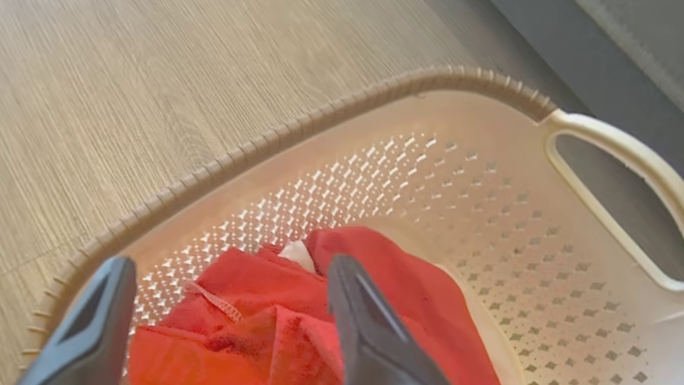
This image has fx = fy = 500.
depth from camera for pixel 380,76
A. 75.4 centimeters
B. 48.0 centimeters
B. 48.0 centimeters
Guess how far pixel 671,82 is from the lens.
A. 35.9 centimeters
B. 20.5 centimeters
A. 35.9 centimeters
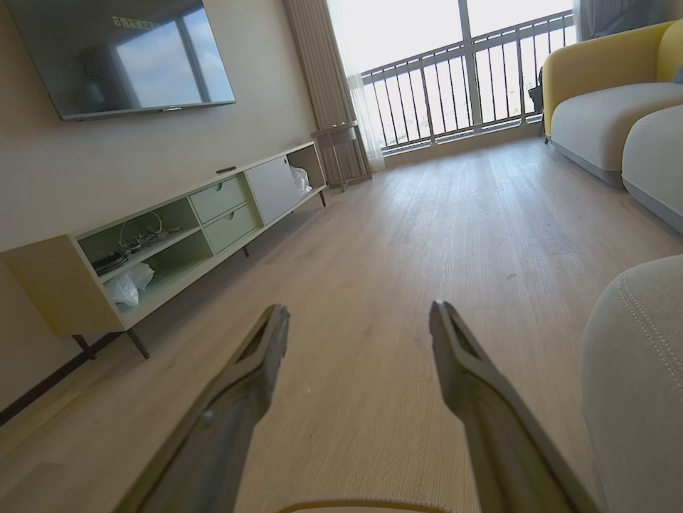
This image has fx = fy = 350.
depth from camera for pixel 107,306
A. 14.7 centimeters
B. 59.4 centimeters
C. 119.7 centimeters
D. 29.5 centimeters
C. 119.7 centimeters
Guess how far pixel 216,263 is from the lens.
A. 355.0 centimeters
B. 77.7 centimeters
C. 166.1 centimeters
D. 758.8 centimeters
C. 166.1 centimeters
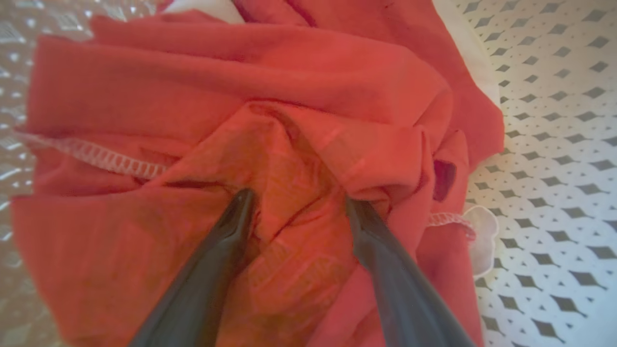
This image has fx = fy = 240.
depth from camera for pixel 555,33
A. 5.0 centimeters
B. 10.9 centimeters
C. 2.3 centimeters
B. 10.9 centimeters
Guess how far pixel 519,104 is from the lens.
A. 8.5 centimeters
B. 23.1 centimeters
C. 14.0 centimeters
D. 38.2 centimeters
C. 14.0 centimeters
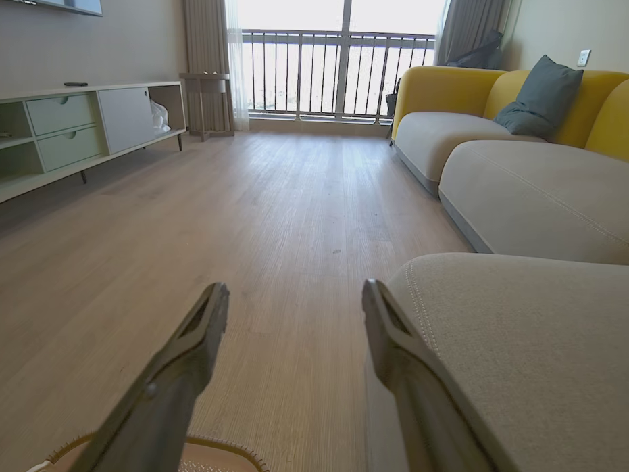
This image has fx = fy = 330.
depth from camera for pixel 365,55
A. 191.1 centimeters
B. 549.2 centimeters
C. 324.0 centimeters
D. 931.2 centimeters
C. 324.0 centimeters
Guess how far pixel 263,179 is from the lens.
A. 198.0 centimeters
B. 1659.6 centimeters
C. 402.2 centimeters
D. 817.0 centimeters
A. 198.0 centimeters
